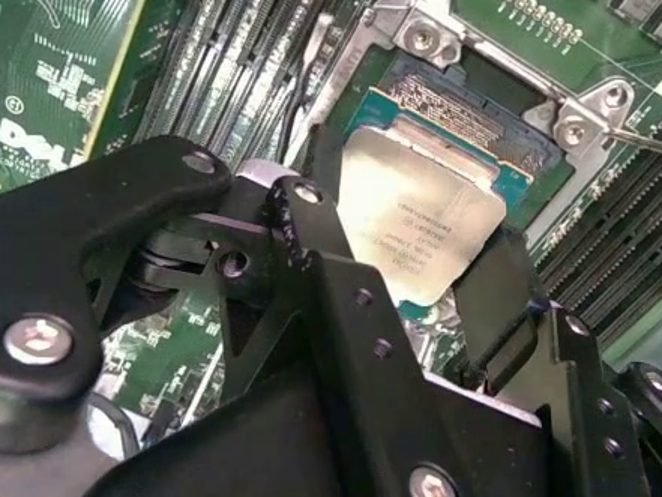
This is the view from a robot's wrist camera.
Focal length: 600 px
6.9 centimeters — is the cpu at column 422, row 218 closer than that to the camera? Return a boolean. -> false
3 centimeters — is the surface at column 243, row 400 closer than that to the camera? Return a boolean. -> false
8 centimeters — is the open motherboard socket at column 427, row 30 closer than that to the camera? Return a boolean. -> false
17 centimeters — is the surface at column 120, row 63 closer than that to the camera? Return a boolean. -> true
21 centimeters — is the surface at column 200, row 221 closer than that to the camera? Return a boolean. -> true
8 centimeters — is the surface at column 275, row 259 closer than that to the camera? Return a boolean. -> false
